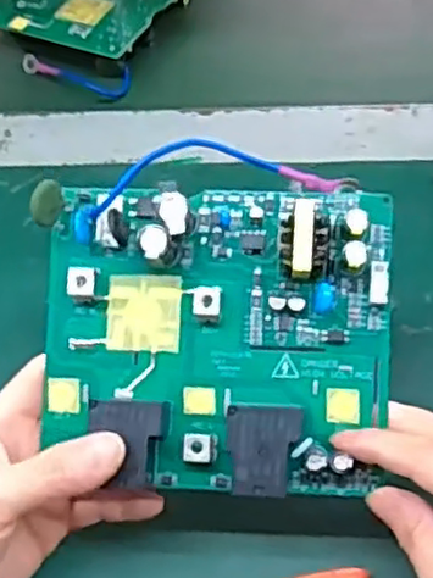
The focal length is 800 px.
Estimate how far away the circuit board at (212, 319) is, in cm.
29.7
